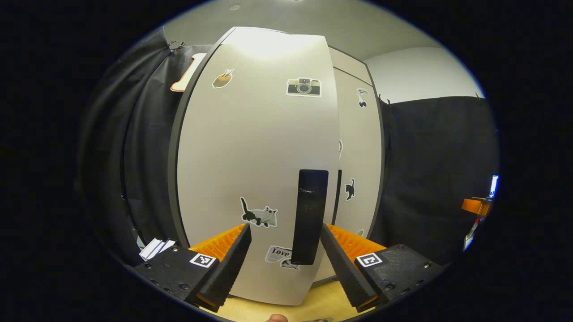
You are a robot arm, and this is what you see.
From the viewpoint of this shot, is the spot at pixel <198, 179> under 13cm away?
1: No
2: Yes
=> 1
distance camera the spot at pixel <201, 214>
1: 18cm
2: 10cm
=> 1
Let me check the distance from the spot at pixel <228, 204> to the spot at pixel <257, 136>.
1: 18cm
2: 11cm
=> 2
Is it the spot at pixel <401, 122> or the spot at pixel <257, 136> that's closer to the camera?
1: the spot at pixel <257, 136>
2: the spot at pixel <401, 122>
=> 1
Does the spot at pixel <206, 217> lie beyond 9cm of the camera?
1: Yes
2: No
=> 1
depth of the spot at pixel <228, 204>
1: 5cm
2: 18cm
3: 3cm
4: 10cm
=> 2
Tell me how far it is between the spot at pixel <206, 217> and the spot at pixel <268, 155>.
1: 44cm
2: 78cm
3: 14cm
4: 25cm
=> 3
